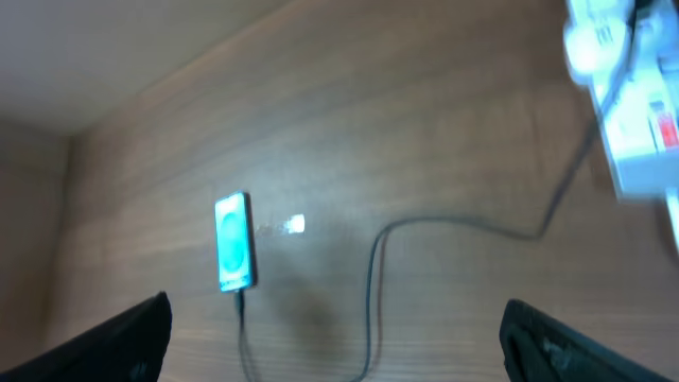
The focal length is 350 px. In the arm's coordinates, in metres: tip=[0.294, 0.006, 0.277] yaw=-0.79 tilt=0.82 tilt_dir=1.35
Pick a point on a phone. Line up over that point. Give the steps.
Phone: at (237, 265)
Spot straight below the gripper: (483, 284)
Error right in the picture ≈ -0.339 m
Error up in the picture ≈ 0.019 m
Picture right, in the arm's axes = (cos(yaw), sin(yaw)) = (cos(-0.79), sin(-0.79)) = (0.704, -0.710)
Picture up, in the arm's axes = (-sin(yaw), cos(yaw)) = (0.710, 0.704)
Move = error right × picture right + error up × picture up = -0.339 × (0.704, -0.710) + 0.019 × (0.710, 0.704) = (-0.225, 0.254) m
Target = tip + move = (0.294, 0.006) + (-0.225, 0.254) = (0.069, 0.260) m
Length of the move = √((-0.225)² + 0.254²) = 0.339 m
Lined up already (within 0.02 m)? 0.339 ≥ 0.02, so no
